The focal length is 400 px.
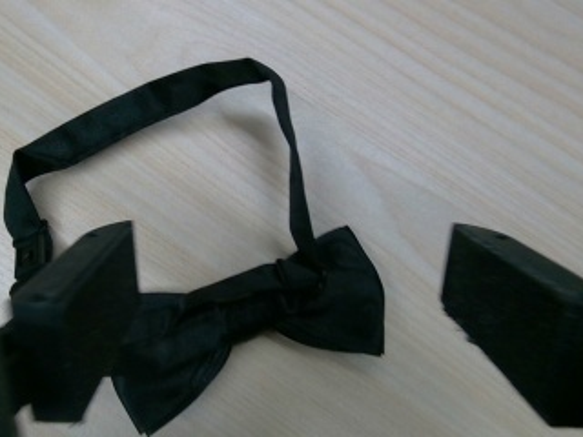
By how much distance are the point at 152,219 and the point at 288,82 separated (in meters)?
0.079

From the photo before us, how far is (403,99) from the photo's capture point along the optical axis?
170mm

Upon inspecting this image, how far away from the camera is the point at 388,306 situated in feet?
0.527

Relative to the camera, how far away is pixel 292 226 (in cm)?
15.7

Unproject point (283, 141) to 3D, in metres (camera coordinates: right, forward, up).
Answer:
(-0.004, 0.162, 0.032)

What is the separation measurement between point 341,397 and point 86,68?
167 millimetres

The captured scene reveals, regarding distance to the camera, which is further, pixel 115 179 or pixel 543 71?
pixel 543 71

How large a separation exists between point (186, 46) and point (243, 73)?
0.028 meters

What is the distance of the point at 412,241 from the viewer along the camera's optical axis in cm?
16.4

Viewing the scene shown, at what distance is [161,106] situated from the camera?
0.152 meters

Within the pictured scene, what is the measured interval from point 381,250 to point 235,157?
69mm

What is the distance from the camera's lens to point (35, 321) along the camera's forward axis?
0.193ft

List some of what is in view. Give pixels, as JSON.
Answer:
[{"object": "bow tie", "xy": [261, 315]}]

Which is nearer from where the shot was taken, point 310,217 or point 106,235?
point 106,235

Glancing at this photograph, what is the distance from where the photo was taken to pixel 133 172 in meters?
0.153

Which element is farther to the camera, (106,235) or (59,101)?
(59,101)

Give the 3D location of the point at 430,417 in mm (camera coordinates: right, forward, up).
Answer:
(54, 159, -77)

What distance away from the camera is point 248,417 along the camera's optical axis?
5.88 inches
